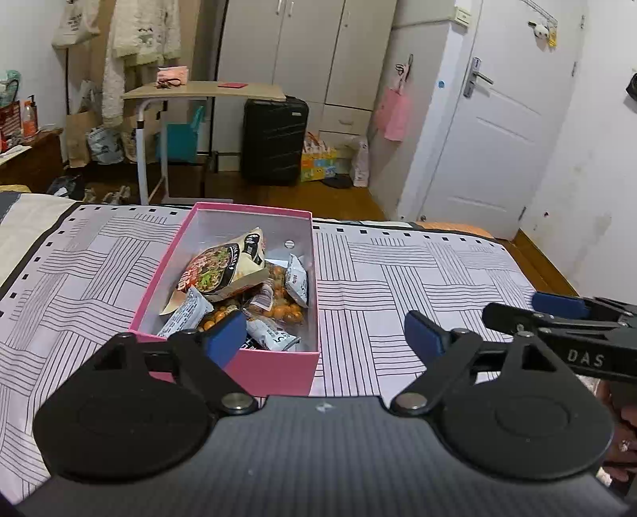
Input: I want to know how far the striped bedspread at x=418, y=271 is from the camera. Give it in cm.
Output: Roughly 57.5 centimetres from the viewpoint.
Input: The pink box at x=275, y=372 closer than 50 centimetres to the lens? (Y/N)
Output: Y
